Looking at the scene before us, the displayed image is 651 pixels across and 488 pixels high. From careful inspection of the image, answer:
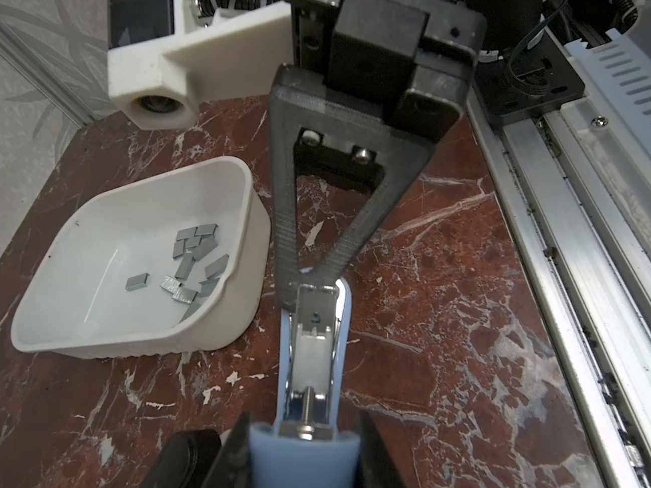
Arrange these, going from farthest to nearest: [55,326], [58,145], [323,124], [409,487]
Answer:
[58,145] → [55,326] → [409,487] → [323,124]

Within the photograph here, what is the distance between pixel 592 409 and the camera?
18.6cm

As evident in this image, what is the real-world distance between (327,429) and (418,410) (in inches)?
6.09

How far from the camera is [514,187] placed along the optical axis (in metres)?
0.27

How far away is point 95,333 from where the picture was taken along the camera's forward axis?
0.34 metres

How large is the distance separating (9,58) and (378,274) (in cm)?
82.5

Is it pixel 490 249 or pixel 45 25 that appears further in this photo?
pixel 45 25

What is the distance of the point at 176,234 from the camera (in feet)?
1.24

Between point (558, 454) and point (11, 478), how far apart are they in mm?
429

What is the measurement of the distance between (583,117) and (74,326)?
501 millimetres

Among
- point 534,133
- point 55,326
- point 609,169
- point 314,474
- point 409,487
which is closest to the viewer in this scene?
point 314,474

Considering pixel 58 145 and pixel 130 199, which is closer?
pixel 130 199

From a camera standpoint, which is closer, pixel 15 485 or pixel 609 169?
pixel 609 169

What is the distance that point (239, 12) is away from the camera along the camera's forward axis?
15.2 cm

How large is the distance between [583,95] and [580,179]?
79 mm

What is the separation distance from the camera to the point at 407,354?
0.23m

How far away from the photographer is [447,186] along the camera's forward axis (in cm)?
28.7

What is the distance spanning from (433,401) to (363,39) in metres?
0.19

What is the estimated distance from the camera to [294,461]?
0.07 metres

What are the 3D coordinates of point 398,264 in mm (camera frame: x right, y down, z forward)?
(56, 14, 267)

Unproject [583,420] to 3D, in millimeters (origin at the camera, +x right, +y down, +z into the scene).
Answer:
(136, 88, 189)

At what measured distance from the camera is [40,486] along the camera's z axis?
0.28 metres

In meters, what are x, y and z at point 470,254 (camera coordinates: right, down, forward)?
(0.104, 0.007, 0.251)
